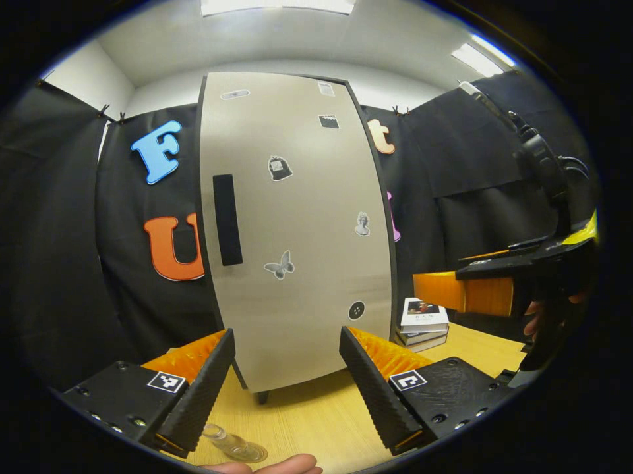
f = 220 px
- how far the cabinet door located at column 300, row 230 from the spot at pixel column 291, row 210
- 4.2 cm
- Which of the spot at pixel column 291, row 210 and the spot at pixel column 453, row 178 is at the greater distance from the camera?
- the spot at pixel column 453, row 178
- Please identify which of the spot at pixel column 196, row 168 and the spot at pixel column 331, row 338 is nearest the camera.
- the spot at pixel column 196, row 168
- Which has the lower depth value, the spot at pixel column 289, row 111 or the spot at pixel column 143, row 172?
- the spot at pixel column 289, row 111
- How far off is the cabinet door located at column 300, row 230 from whoever took this picture?
- 37.0 cm
- How much distance lies between the spot at pixel column 331, row 338 and the spot at pixel column 243, row 101, point to point?
- 58.9 cm
- At what distance from the camera does the spot at pixel column 243, row 101 appear?
- 33.9 cm
